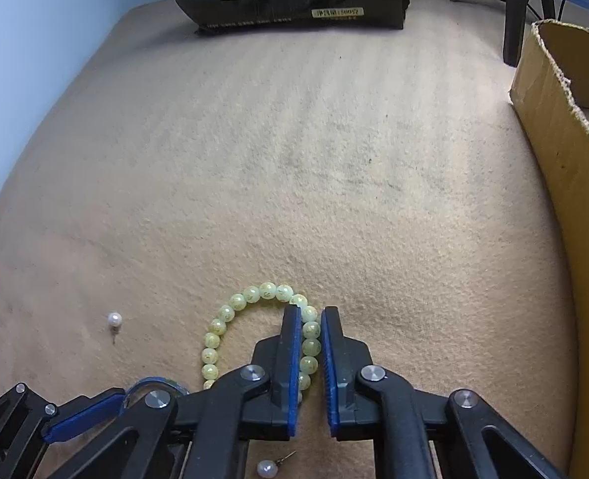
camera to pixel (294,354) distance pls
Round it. about 3 inches
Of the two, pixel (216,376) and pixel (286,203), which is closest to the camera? pixel (216,376)
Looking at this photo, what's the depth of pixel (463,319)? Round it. about 4 inches
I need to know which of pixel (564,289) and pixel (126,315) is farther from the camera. pixel (126,315)
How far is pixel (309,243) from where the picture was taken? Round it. about 6 inches
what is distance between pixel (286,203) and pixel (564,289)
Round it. about 6 inches
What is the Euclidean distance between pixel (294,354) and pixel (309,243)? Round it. about 3 inches
